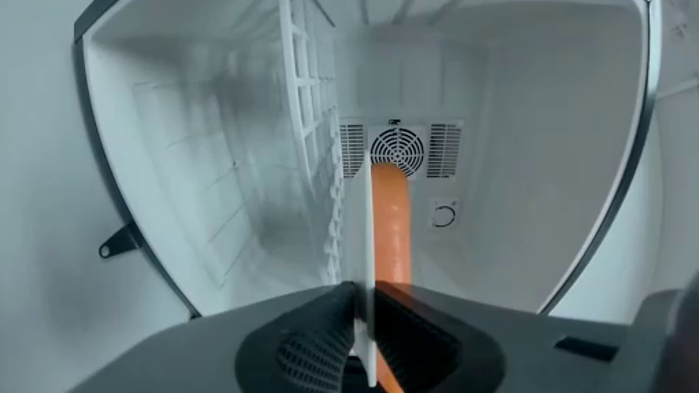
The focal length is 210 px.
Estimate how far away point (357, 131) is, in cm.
29.7
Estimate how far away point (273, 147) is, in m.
0.303
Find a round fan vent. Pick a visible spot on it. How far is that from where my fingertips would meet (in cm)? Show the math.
Where the fingertips would meet: at (373, 275), depth ≈ 11.0 cm
Round fan vent: at (397, 146), depth ≈ 30.4 cm
Ahead = object depth - fingertip depth = 30.4 - 11.0 = 19.4 cm
Right of the fingertips ≈ 4.9 cm
Down from the fingertips ≈ -10.4 cm
Distance = sqrt(ahead^2 + right^2 + down^2) = sqrt(19.4^2 + 4.9^2 + (-10.4)^2) = 22.6 cm
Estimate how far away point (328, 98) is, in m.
0.220
